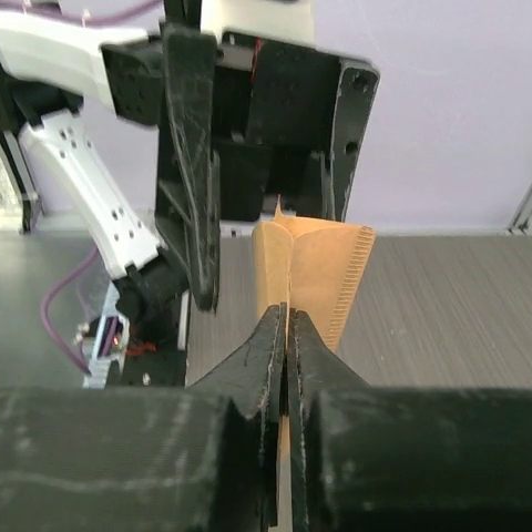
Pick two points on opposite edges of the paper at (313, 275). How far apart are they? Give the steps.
Actual span ≈ 4.5 cm
Endpoints: (254, 255), (356, 291)
Span in the image = √((356 - 254)² + (291 - 255)²) = 108 px
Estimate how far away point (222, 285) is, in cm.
73.0
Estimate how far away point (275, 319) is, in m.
0.128
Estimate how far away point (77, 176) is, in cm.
49.2
